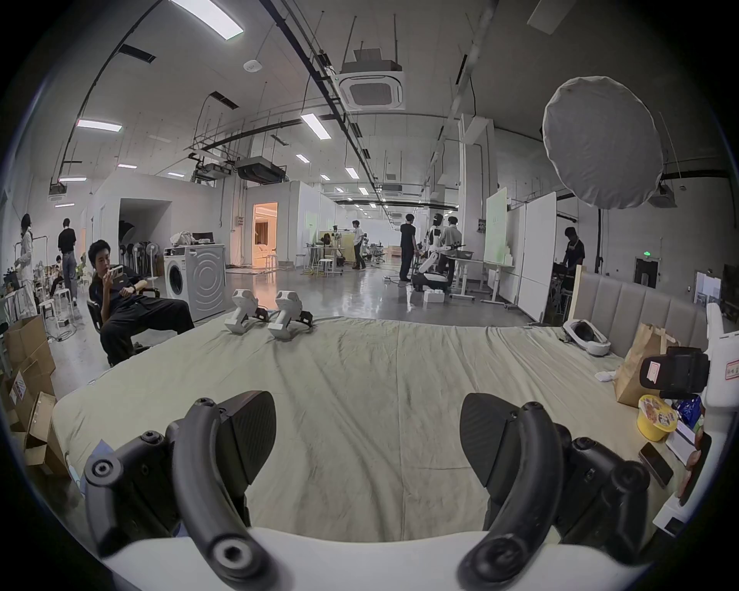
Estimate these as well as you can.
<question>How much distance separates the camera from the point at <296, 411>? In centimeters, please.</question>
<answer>~42 centimeters</answer>
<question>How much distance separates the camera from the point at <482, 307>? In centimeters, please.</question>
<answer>~337 centimeters</answer>
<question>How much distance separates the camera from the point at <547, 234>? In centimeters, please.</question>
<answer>~220 centimeters</answer>
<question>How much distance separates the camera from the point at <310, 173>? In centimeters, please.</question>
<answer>~689 centimeters</answer>
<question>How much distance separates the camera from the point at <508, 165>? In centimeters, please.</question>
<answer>~530 centimeters</answer>
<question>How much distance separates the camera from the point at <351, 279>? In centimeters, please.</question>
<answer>~532 centimeters</answer>
